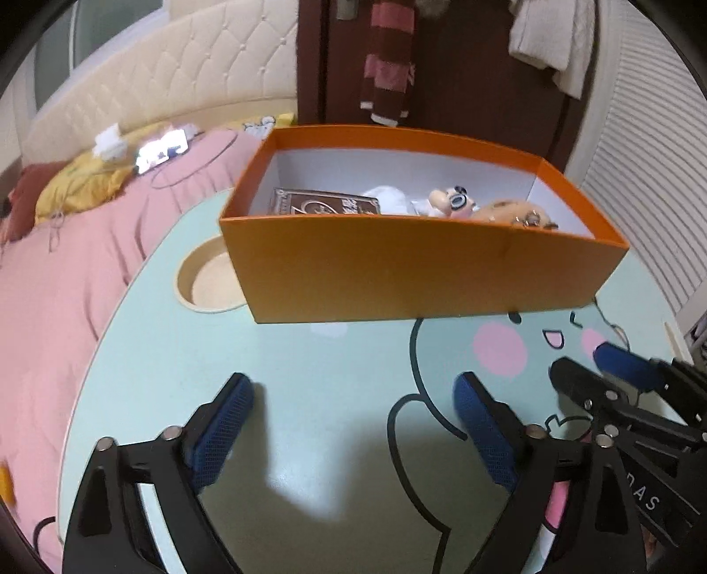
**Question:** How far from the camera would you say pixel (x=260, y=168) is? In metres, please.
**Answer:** 0.141m

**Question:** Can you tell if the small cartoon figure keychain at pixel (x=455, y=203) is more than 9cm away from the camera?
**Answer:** yes

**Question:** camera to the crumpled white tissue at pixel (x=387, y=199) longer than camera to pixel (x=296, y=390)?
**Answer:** yes

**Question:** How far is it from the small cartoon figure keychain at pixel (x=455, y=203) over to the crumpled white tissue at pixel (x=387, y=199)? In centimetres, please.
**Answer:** 5.1cm

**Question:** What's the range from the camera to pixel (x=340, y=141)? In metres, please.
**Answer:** 0.177m

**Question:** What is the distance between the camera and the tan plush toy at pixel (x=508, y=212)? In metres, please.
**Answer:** 0.117m

